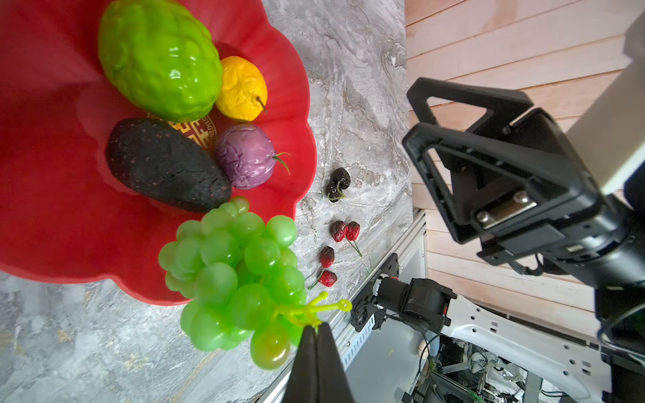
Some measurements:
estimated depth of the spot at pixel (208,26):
20.1 cm
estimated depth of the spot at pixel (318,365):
7.0 cm
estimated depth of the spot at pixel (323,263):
35.8 cm
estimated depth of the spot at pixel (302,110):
25.0 cm
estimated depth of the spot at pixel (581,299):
54.5 cm
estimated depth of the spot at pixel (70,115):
15.6 cm
